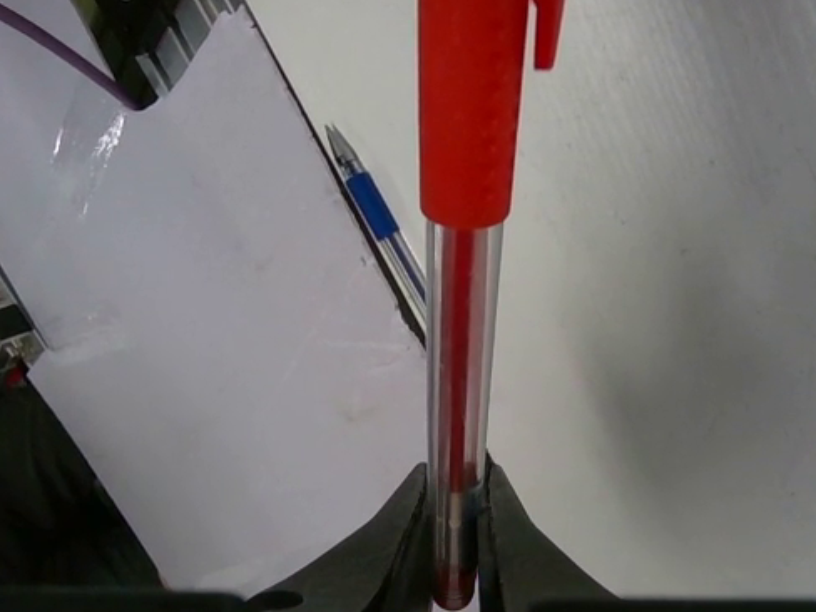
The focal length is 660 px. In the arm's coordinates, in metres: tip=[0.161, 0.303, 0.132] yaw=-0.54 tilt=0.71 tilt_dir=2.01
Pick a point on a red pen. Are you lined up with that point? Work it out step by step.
Red pen: at (472, 34)
Spot straight below the gripper: (667, 317)
Error right in the picture ≈ 0.030 m (measured parallel to the ground, though from here the point appears left of the landing spot)
Error up in the picture ≈ 0.089 m
Picture right, in the arm's axes = (cos(yaw), sin(yaw)) = (cos(-0.54), sin(-0.54)) = (0.858, -0.514)
Picture up, in the arm's axes = (-sin(yaw), cos(yaw)) = (0.514, 0.858)
Move = error right · picture right + error up · picture up = 0.030 · (0.858, -0.514) + 0.089 · (0.514, 0.858) = (0.071, 0.061) m
Target = tip + move = (0.161, 0.303) + (0.071, 0.061) = (0.232, 0.364) m
Distance to move = √(0.071² + 0.061²) = 0.094 m
Lined up (within 0.02 m)? 0.094 ≥ 0.02, so no
